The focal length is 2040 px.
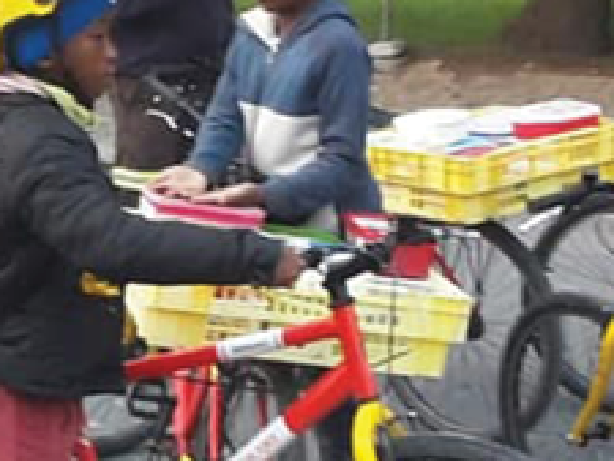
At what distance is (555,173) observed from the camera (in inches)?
229

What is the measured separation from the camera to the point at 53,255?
3876mm

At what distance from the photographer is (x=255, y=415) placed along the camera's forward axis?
4548 millimetres

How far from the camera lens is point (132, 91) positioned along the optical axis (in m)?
6.59

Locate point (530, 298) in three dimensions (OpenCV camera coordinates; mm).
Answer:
(633, 195, 6006)

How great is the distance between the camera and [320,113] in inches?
202

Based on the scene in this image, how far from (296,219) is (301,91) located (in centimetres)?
33

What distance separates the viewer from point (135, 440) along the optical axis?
578cm

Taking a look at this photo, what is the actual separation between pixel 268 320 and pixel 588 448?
4.23ft

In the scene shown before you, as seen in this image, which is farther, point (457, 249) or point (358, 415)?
point (457, 249)

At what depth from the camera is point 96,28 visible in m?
3.86

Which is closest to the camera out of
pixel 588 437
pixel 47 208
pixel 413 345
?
pixel 47 208

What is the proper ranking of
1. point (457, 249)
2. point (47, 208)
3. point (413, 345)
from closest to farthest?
point (47, 208), point (413, 345), point (457, 249)

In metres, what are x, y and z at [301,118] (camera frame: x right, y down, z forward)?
(-0.02, -0.28, 5.16)

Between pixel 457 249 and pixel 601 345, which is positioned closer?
pixel 601 345

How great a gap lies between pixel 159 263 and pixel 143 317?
90 cm

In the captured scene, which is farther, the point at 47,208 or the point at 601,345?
the point at 601,345

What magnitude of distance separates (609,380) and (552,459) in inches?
20.9

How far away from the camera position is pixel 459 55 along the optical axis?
14406mm

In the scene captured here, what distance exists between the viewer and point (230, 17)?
22.2ft

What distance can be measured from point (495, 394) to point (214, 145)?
1261 millimetres

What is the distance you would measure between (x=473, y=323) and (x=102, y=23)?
5.59ft

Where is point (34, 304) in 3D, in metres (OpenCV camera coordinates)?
(-0.52, 0.14, 3.91)
